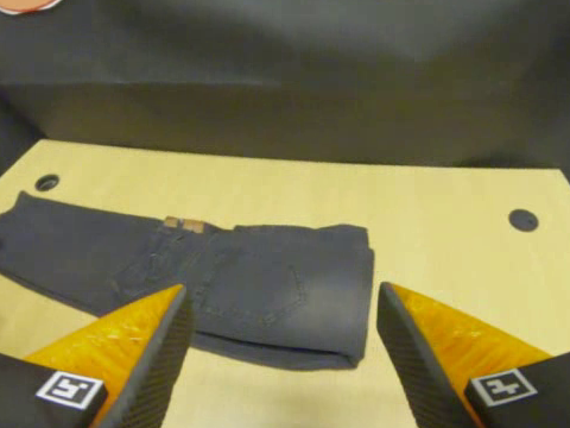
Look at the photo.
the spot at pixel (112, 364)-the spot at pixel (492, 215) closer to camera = The spot at pixel (112, 364)
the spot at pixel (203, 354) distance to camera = 16.1 inches
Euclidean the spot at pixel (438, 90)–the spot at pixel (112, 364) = 22.3 inches
